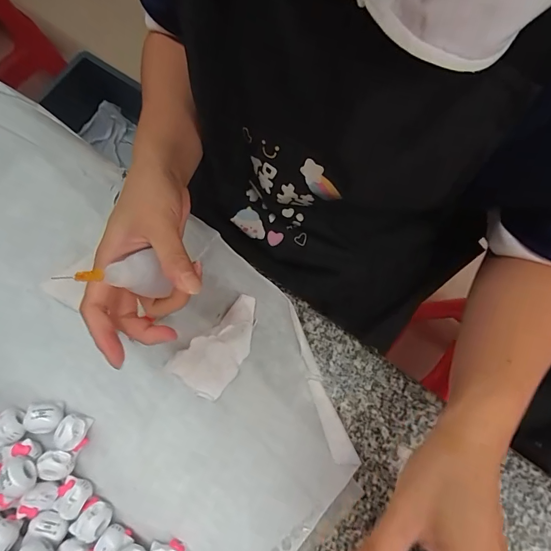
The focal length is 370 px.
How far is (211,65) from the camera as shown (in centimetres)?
27.3

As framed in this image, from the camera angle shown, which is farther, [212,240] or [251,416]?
[212,240]

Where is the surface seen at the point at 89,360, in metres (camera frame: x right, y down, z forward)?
(-0.151, 0.069, 0.298)

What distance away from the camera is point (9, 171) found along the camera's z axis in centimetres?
34.1

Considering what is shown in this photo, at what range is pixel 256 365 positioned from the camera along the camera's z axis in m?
0.305

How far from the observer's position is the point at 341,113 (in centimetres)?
25.4

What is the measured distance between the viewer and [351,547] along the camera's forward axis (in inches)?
10.83

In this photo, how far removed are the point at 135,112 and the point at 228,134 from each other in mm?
951

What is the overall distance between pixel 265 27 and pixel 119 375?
0.898ft

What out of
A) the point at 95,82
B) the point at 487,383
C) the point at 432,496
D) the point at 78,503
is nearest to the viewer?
the point at 432,496

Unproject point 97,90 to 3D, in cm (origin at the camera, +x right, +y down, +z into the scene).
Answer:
(-49.1, -51.0, 101.9)

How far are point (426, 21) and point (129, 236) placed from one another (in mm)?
194

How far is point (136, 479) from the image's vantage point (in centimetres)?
27.9

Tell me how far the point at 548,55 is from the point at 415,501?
0.745ft

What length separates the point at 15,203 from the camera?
0.334 metres

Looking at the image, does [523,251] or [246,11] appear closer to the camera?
[246,11]

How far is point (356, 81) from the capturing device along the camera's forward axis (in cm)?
23.4

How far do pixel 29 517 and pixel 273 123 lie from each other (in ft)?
1.113

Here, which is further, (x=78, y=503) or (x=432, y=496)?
(x=78, y=503)

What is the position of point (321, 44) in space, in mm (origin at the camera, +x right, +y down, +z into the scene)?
(29, -144, 231)

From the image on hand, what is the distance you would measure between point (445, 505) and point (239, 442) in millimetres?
157

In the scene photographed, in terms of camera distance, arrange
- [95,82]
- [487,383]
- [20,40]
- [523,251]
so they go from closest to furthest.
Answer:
[487,383], [523,251], [95,82], [20,40]

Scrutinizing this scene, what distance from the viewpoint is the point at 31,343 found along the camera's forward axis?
0.997 ft
